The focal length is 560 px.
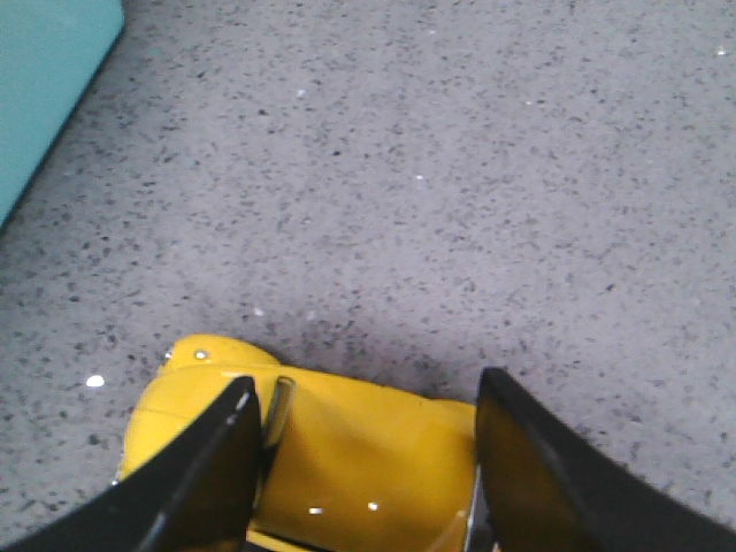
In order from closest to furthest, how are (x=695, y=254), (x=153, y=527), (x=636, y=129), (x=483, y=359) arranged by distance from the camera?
(x=153, y=527) < (x=483, y=359) < (x=695, y=254) < (x=636, y=129)

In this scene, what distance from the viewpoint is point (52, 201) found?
18.0cm

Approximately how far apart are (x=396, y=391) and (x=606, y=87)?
0.160 metres

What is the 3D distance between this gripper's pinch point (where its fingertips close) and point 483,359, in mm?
64

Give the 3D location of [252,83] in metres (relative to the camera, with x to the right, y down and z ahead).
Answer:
(-0.041, -0.065, 0.207)

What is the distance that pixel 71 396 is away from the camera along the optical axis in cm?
15.6

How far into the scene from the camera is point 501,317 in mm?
177

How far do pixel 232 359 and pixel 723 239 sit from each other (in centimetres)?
16.9

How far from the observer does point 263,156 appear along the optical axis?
0.636ft

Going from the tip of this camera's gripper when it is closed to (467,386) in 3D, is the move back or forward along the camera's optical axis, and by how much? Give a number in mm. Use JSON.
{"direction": "forward", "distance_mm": 50}

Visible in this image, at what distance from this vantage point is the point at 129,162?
0.617 feet

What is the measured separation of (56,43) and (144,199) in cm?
5.2

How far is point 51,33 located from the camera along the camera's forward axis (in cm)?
16.7

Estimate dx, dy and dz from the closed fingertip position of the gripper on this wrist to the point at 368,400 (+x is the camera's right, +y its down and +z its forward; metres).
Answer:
(-0.002, -0.002, 0.007)

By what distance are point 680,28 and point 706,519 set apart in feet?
0.771

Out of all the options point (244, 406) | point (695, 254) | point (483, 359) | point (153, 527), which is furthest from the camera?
point (695, 254)

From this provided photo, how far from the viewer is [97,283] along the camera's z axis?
170mm

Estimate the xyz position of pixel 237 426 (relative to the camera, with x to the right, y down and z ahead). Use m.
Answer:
(-0.021, 0.027, 0.094)

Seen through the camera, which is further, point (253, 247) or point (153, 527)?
point (253, 247)

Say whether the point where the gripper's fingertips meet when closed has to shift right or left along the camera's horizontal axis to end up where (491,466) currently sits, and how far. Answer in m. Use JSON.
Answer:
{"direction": "right", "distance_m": 0.020}

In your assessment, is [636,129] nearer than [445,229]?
No

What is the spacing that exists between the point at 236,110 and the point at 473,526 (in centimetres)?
15.4

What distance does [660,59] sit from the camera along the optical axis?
0.757 feet

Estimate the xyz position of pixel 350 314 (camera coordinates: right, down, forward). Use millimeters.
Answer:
(-4, 16, 173)

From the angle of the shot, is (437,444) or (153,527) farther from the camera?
(437,444)

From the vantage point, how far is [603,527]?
0.064 metres

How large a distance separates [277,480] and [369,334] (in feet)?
0.221
